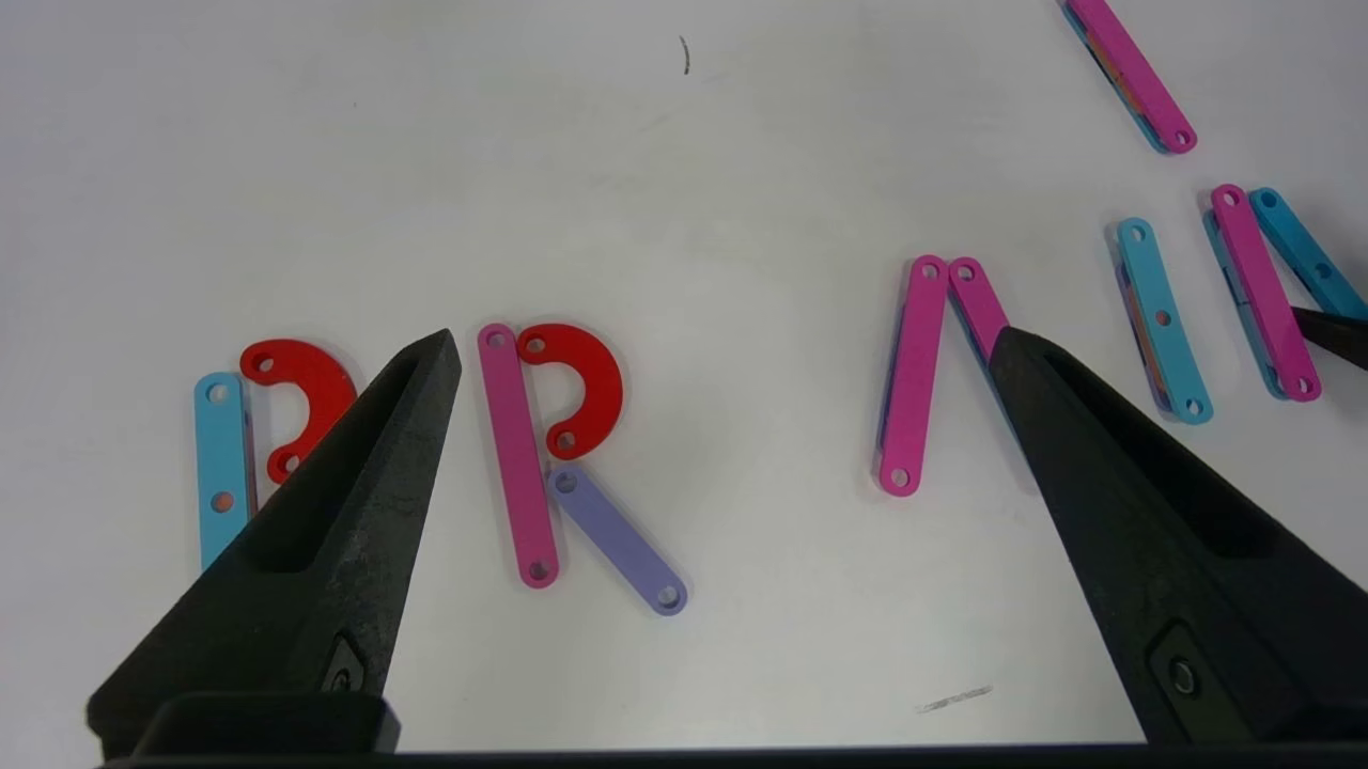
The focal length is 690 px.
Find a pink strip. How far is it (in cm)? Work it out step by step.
Location: (510, 412)
Endpoints: (494, 323), (542, 586)
Size in the image = sqrt((542 - 494)^2 + (586 - 323)^2) = 267 px
Physical size: about 13.0 cm
Distance = focal length * physical size / size in the image = 690 * 13.0 / 267 = 33.6 cm
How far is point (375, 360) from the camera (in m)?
0.34
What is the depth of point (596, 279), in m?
0.36
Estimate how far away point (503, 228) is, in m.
0.37
